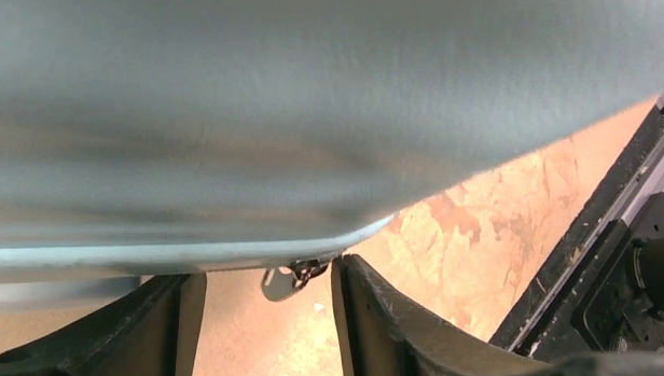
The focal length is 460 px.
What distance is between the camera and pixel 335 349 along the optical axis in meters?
0.260

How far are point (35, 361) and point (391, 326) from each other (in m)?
0.060

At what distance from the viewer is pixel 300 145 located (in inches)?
2.43

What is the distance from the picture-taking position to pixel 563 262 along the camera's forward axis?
38.2 cm

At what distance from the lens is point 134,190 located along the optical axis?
67mm

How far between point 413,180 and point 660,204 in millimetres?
478

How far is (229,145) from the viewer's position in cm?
6.0

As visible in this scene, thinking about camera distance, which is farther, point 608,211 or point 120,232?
point 608,211

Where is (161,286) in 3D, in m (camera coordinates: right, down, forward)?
(-0.041, 0.024, 0.109)

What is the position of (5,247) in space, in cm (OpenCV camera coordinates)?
(-6.2, 1.1, 8.3)

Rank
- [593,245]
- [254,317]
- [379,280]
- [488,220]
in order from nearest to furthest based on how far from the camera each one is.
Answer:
[379,280]
[254,317]
[488,220]
[593,245]

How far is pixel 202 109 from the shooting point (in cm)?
5.3

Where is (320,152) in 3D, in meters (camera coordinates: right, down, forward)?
(-0.002, -0.005, 0.064)

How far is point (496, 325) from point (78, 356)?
305 mm

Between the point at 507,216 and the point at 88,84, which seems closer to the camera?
the point at 88,84

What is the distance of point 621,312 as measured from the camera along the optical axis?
37.6cm

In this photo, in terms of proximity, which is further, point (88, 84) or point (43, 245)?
point (43, 245)

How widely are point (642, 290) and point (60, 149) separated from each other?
0.444 meters

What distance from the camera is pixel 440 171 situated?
2.88 inches

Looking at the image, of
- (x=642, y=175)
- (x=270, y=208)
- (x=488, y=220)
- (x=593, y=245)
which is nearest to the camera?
(x=270, y=208)

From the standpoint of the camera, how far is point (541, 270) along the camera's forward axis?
364 mm

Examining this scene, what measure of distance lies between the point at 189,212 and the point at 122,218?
11mm

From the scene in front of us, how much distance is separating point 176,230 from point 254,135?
0.129 ft
